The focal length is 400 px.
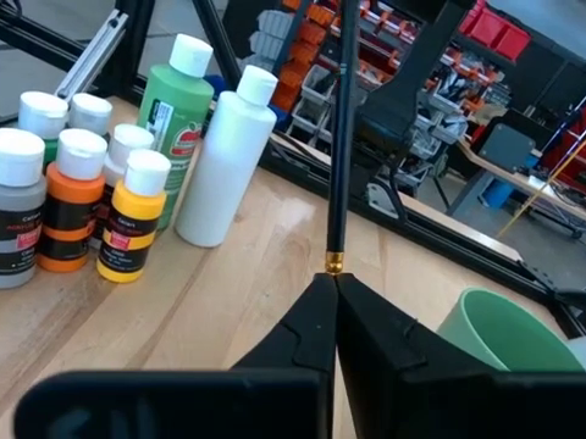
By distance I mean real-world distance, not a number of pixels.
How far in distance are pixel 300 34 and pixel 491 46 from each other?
3.174 ft

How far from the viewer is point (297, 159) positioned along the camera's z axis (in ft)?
2.045

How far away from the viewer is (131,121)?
0.515 metres

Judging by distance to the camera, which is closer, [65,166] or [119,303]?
[65,166]

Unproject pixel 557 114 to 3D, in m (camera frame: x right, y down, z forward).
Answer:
(2.626, -1.048, 3.925)

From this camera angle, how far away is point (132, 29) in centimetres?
50.9

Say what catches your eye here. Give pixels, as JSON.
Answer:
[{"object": "thin dark-handled brush", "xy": [337, 145]}]

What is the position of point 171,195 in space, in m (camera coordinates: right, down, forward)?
(-0.104, -0.020, 0.343)

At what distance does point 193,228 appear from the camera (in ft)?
1.176

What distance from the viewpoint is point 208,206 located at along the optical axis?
1.139 ft

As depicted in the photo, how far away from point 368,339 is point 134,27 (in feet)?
1.821

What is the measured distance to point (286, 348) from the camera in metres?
0.065

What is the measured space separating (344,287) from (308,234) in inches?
14.94

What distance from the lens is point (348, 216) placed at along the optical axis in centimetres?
56.4

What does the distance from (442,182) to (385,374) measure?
3961 mm

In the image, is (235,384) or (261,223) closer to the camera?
(235,384)

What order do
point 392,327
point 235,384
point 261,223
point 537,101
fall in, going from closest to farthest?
point 235,384 < point 392,327 < point 261,223 < point 537,101

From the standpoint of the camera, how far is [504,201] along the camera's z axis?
3781 mm
